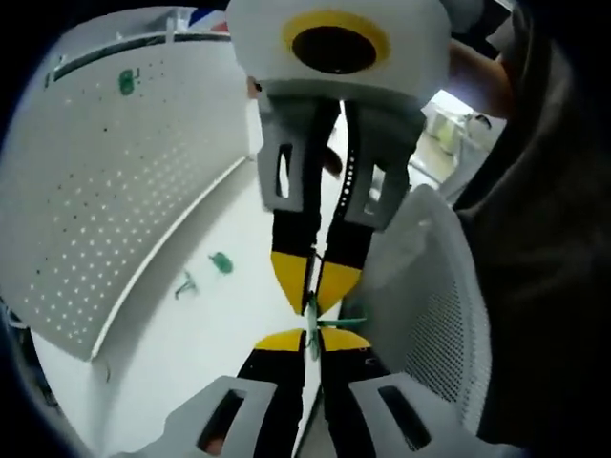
From where the camera sits, does the point at (161,270) lie nearer than the point at (397,106)? no
Could you tell me how far apart the point at (234,278) and the point at (397,106) really are, in centimeters? Round it. About 31 cm, straight-line.
If you measured from the camera, would the point at (307,384) or the point at (284,264) be closer? Should be the point at (284,264).
How far would I have to move to get from the point at (284,264) to the point at (307,384) in a straight line, in centimeters? Round it. About 20 cm apart.
Going by depth from the camera, is the point at (416,135) the nearer one relative to the point at (477,255)? yes
What's the straight distance from the point at (161,270) over to the point at (416,135), in centimeters? Round it. Best guess: 40 cm.
Depth of the point at (234,278) from the viewer, in centimeters? Round it. I'd say 31 cm.
